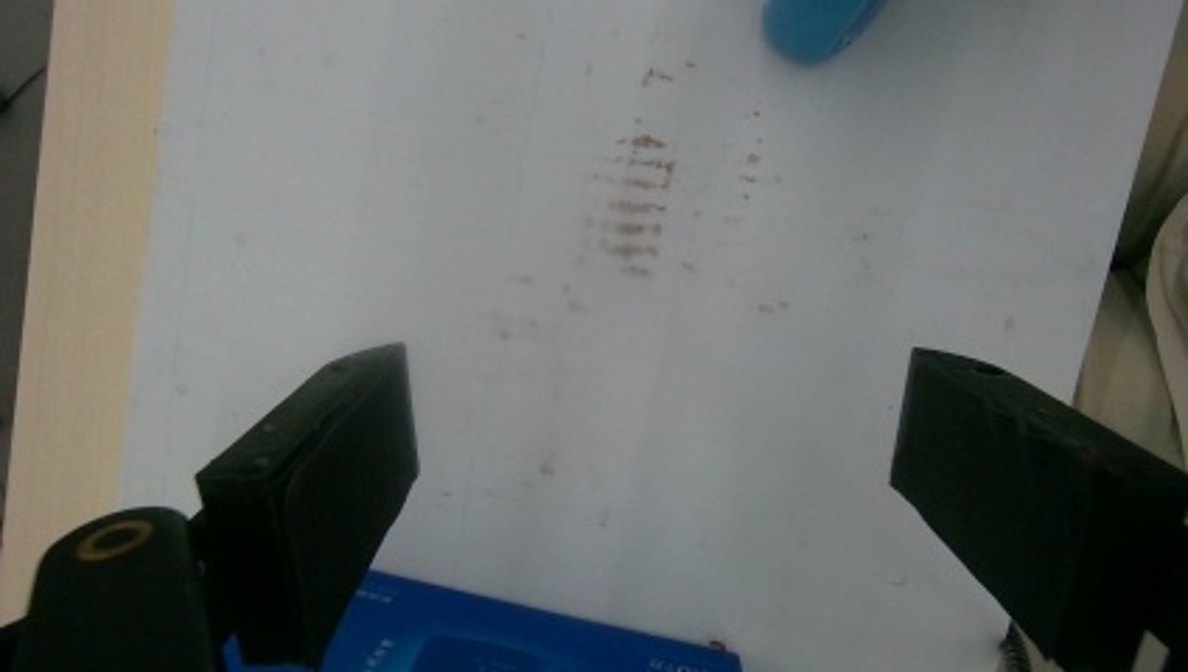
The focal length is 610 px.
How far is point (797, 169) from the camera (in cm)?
30.5
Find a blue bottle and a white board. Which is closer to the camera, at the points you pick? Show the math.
Blue bottle: at (811, 26), depth ~ 26.3 cm
White board: at (662, 228), depth ~ 31.2 cm
Compare the depths: 26.3 < 31.2
Answer: blue bottle
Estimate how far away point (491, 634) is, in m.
0.307
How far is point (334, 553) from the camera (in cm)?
7.4
